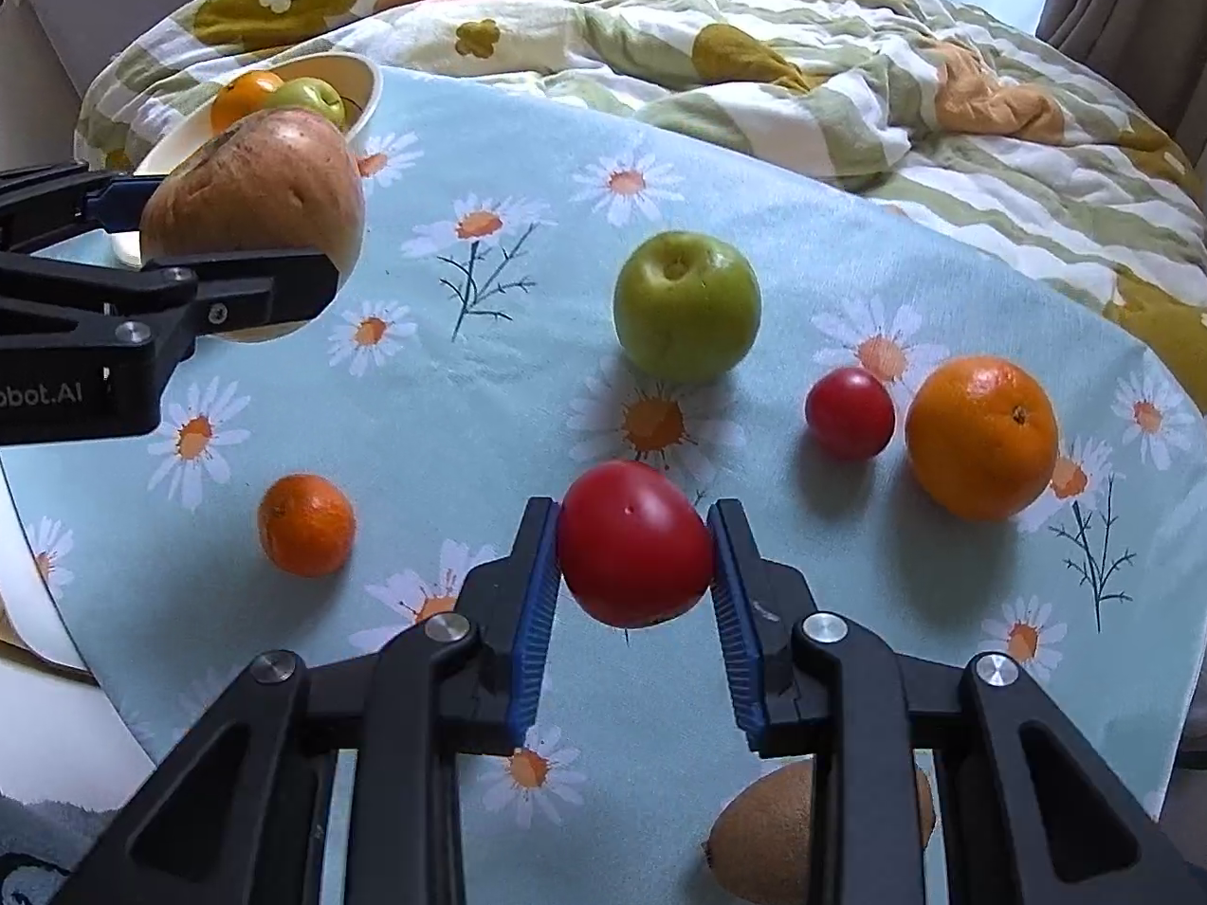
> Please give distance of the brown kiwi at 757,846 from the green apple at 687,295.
Around 16.5 cm.
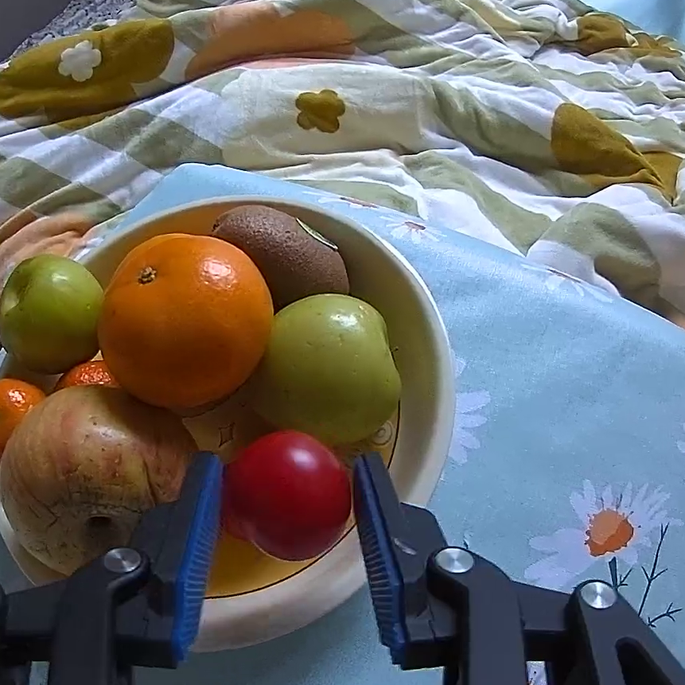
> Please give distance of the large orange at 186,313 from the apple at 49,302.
Around 8.1 cm.
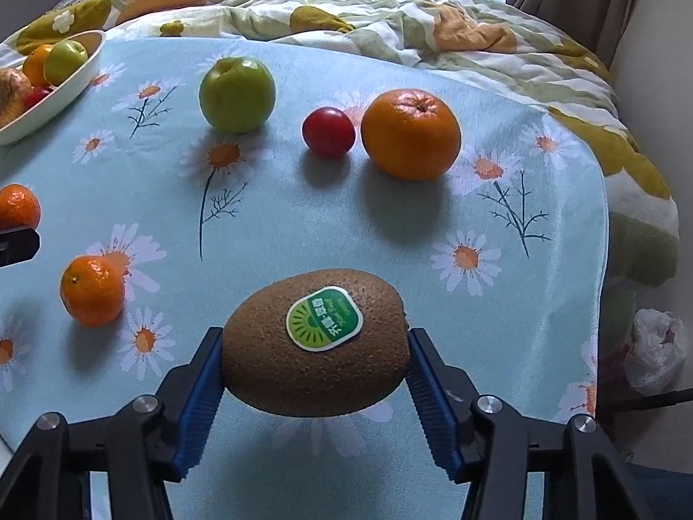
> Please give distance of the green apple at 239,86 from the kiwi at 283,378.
Around 17.3 cm.
